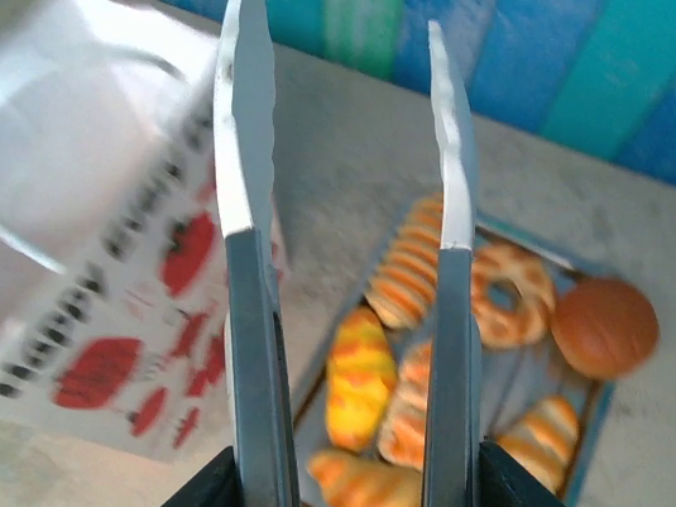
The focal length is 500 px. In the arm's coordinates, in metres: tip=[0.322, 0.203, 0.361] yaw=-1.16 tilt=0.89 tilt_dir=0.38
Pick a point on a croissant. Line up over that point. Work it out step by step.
Croissant: pixel (374, 496)
Going straight down, the gripper lands at: (346, 503)
Offset right in the image ≈ 0.021 m
Offset up in the image ≈ 0.006 m
Image right, in the arm's axes = (cos(yaw), sin(yaw)) = (cos(-1.16), sin(-1.16)) = (0.399, -0.917)
Image up, in the arm's axes = (-sin(yaw), cos(yaw)) = (0.917, 0.399)
Move = offset right × image right + offset up × image up = 0.021 × (0.399, -0.917) + 0.006 × (0.917, 0.399) = (0.014, -0.017) m
Goal = tip + move = (0.322, 0.203) + (0.014, -0.017) = (0.336, 0.186) m
Length of the move = √(0.014² + (-0.017)²) = 0.022 m
Lined up to begin with (within 0.02 m)? 0.022 ≥ 0.02, so no
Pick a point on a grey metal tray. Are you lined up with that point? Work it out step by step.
Grey metal tray: pixel (521, 376)
Going straight down, the gripper lands at: (346, 503)
Offset right in the image ≈ 0.165 m
Offset up in the image ≈ 0.114 m
Image right, in the arm's axes = (cos(yaw), sin(yaw)) = (cos(-1.16), sin(-1.16)) = (0.399, -0.917)
Image up, in the arm's axes = (-sin(yaw), cos(yaw)) = (0.917, 0.399)
Move = offset right × image right + offset up × image up = 0.165 × (0.399, -0.917) + 0.114 × (0.917, 0.399) = (0.170, -0.106) m
Goal = tip + move = (0.322, 0.203) + (0.170, -0.106) = (0.492, 0.097) m
Length of the move = √(0.170² + (-0.106)²) = 0.200 m
Lined up (within 0.02 m)? 0.200 ≥ 0.02, so no
